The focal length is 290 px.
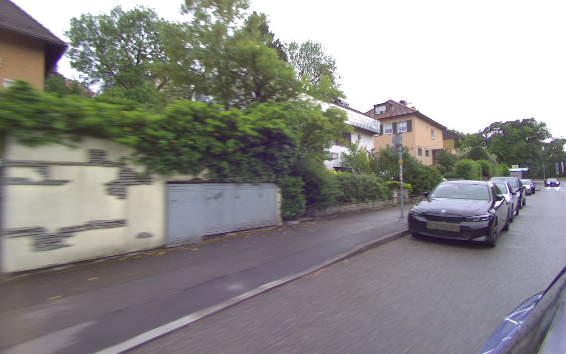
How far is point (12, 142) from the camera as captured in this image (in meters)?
4.36

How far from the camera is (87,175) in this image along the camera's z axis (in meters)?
5.07

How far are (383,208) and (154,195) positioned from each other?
1065cm

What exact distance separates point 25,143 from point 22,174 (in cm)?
46

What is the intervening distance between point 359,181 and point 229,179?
6617 mm

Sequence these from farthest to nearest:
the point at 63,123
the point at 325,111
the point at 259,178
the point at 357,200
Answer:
the point at 357,200 → the point at 325,111 → the point at 259,178 → the point at 63,123

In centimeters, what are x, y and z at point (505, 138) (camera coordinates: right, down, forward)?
(6177, -933, 7996)

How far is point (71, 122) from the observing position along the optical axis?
4.82 metres

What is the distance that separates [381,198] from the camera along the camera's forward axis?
44.6ft

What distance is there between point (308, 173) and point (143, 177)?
18.9ft

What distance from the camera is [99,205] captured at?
5.18 meters

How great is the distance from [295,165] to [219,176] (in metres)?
4.15

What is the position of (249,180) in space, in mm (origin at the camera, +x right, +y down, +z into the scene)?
(-786, 161, 7719)

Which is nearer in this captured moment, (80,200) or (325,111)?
(80,200)

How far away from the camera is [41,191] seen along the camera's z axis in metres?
4.59

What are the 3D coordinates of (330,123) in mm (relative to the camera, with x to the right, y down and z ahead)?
(1977, -1883, 11354)

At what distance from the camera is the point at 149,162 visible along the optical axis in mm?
5804

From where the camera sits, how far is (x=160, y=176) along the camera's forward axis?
6.02 m

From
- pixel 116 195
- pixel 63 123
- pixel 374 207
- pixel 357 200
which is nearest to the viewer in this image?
pixel 63 123

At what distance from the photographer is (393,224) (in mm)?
8547

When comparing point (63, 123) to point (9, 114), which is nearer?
point (9, 114)

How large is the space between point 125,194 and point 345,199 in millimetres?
8437

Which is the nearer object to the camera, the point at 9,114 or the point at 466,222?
the point at 9,114
